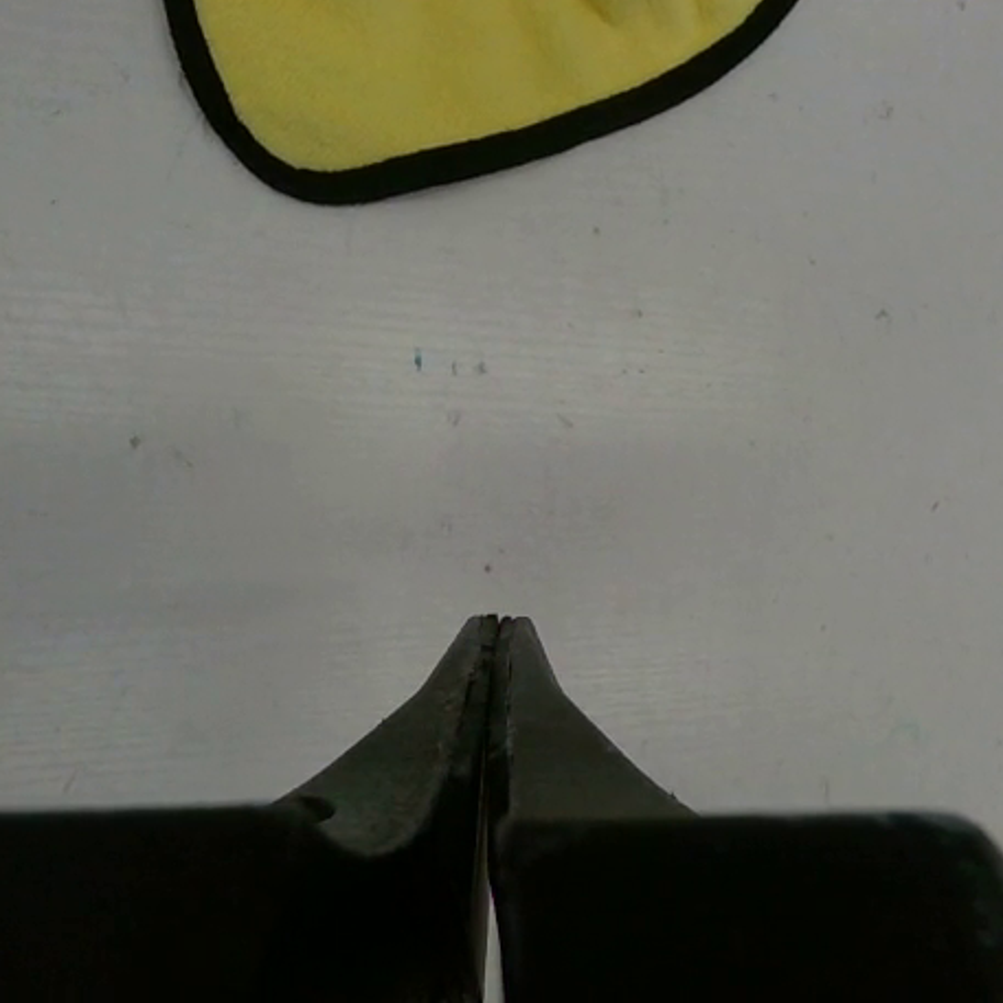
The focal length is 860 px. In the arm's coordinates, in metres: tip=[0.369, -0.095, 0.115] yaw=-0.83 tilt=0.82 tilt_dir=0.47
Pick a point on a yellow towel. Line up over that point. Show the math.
Yellow towel: at (472, 49)
Spot straight below the gripper: (417, 549)
Gap right in the image ≈ 0.014 m
Gap up in the image ≈ 0.140 m
Image right, in the arm's axes = (cos(yaw), sin(yaw)) = (cos(-0.83), sin(-0.83)) = (0.675, -0.738)
Image up, in the arm's axes = (-sin(yaw), cos(yaw)) = (0.738, 0.675)
Move = gap right × image right + gap up × image up = 0.014 × (0.675, -0.738) + 0.140 × (0.738, 0.675) = (0.113, 0.084) m
New position = tip + move = (0.369, -0.095) + (0.113, 0.084) = (0.482, -0.011) m
Distance to move = √(0.113² + 0.084²) = 0.141 m
Already lined up (within 0.02 m)? 0.141 ≥ 0.02, so no
